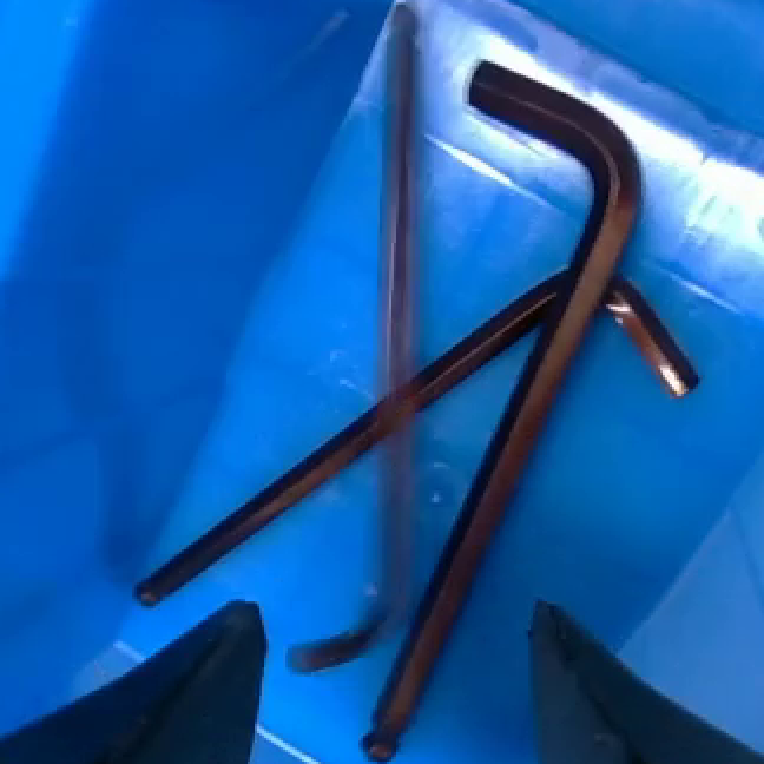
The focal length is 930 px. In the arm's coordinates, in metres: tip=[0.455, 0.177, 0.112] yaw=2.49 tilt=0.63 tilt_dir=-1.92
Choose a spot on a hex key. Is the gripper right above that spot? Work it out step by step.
Hex key: pixel (505, 95)
Going straight down, the gripper lands at: (483, 491)
Offset right in the picture ≈ 0.004 m
Offset up in the picture ≈ 0.091 m
Picture right, in the arm's axes = (cos(yaw), sin(yaw)) = (cos(2.49), sin(2.49)) = (-0.795, 0.606)
Picture up, in the arm's axes = (-sin(yaw), cos(yaw)) = (-0.606, -0.795)
Move = offset right × picture right + offset up × picture up = 0.004 × (-0.795, 0.606) + 0.091 × (-0.606, -0.795) = (-0.058, -0.070) m
Goal = tip + move = (0.455, 0.177) + (-0.058, -0.070) = (0.397, 0.107) m
Length of the move = √((-0.058)² + (-0.070)²) = 0.091 m
Lined up (within 0.02 m)? 0.091 ≥ 0.02, so no
